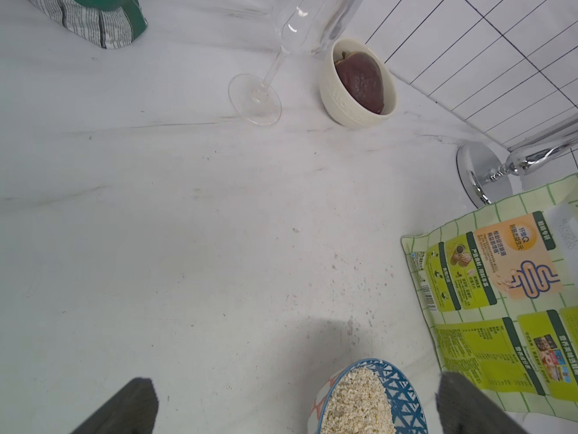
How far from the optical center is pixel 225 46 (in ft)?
1.149

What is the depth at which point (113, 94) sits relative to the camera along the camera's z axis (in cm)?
26.1

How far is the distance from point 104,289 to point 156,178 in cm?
9.5

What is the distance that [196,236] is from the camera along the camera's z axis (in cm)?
26.4

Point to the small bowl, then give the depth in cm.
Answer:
(340, 102), 36.4 cm

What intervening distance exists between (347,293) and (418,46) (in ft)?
1.461

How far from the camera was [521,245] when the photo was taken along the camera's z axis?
30.4 cm

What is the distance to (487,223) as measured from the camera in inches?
12.90

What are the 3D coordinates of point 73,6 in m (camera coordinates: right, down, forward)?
(-0.175, -0.160, 0.236)

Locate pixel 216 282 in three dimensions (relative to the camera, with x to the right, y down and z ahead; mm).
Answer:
(-65, 55, 261)

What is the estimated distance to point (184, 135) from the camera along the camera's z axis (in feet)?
0.940

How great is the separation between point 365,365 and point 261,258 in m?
0.129

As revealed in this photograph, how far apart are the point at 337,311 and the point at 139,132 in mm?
259

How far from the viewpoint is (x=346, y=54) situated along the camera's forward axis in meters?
0.384

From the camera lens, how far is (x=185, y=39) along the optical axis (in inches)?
12.68

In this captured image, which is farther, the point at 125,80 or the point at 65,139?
the point at 125,80

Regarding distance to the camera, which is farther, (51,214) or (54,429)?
(51,214)

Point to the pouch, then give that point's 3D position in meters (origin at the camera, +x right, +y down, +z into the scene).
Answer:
(531, 303), at (0.241, 0.080, 0.297)

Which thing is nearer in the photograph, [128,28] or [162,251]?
[162,251]
